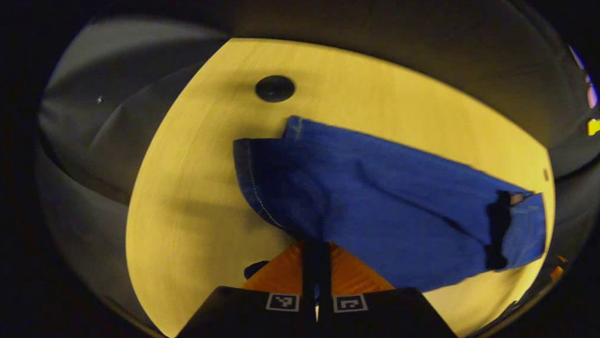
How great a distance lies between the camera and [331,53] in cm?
25.2

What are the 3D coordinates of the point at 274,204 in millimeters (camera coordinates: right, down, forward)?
(-24, 36, 171)

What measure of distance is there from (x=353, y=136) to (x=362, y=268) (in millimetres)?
152

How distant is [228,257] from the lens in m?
0.161

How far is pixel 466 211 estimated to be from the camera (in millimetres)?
172

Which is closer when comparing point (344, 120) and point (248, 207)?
point (248, 207)

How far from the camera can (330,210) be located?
0.572 ft

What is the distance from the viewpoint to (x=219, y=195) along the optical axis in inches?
7.16

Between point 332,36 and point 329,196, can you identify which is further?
point 332,36

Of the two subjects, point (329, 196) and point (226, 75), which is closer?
point (329, 196)

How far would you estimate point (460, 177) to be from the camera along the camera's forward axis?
0.188 m

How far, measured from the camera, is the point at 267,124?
210 millimetres

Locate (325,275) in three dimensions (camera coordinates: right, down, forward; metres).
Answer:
(0.011, 0.066, 0.089)

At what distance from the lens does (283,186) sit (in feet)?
0.583

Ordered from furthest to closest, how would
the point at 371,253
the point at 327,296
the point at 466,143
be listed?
the point at 466,143 > the point at 371,253 > the point at 327,296

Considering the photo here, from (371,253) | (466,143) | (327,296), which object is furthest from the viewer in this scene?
(466,143)

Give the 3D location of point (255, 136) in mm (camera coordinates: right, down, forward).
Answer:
(-49, -39, 205)

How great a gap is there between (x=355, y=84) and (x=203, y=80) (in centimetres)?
21.9

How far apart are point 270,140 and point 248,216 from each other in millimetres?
86

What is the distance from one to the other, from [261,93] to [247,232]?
0.182m

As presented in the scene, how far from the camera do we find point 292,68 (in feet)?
0.784

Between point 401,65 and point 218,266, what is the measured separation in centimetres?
40.8

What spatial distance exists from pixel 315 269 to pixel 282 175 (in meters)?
0.105
